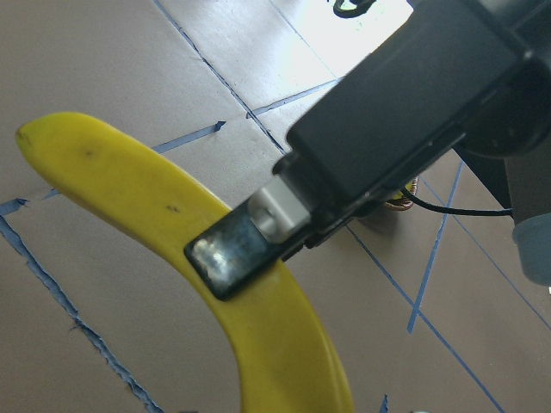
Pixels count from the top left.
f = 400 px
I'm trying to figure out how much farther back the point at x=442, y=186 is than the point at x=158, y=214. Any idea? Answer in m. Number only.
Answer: 0.868
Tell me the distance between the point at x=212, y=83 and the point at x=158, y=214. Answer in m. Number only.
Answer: 0.507
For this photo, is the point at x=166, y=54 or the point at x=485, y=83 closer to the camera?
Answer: point at x=485, y=83
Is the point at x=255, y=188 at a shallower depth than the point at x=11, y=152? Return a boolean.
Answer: false
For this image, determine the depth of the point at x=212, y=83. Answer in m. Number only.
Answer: 0.603
